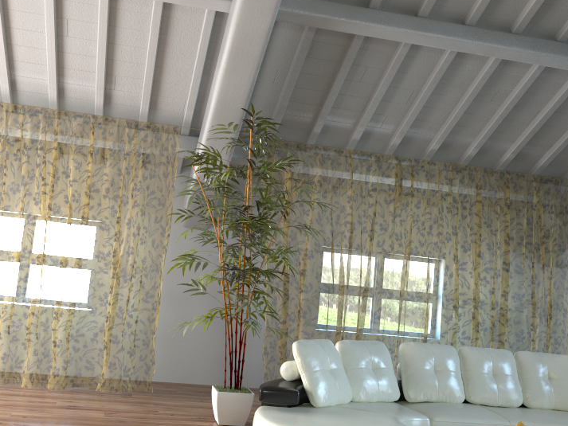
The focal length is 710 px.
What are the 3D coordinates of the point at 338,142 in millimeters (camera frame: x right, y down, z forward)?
(564, -733, 7364)

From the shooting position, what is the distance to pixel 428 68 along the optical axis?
21.1 ft

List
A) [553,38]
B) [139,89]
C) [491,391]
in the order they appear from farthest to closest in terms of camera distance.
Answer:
1. [139,89]
2. [553,38]
3. [491,391]

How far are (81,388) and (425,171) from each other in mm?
7817

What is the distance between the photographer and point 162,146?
43.9 feet

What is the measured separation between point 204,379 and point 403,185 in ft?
20.6

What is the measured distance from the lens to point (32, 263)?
1346cm

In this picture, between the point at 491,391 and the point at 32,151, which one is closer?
the point at 491,391

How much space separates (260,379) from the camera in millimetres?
7714

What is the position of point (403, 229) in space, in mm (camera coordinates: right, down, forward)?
(2145, 297, 12763)

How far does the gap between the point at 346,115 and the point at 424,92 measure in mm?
794

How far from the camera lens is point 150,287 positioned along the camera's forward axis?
43.4 ft

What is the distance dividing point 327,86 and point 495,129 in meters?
1.88

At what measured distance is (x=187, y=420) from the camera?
18.5 feet

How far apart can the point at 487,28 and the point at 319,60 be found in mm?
1456

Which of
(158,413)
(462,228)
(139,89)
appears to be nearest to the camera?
(158,413)

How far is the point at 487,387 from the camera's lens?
5252 millimetres

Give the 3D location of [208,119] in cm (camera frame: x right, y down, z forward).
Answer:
(-66, -81, 612)

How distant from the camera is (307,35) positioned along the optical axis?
19.6 feet

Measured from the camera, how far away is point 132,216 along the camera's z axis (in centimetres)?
1252

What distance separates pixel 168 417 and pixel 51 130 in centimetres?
955

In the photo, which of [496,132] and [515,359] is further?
[496,132]

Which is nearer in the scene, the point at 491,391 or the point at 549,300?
the point at 491,391
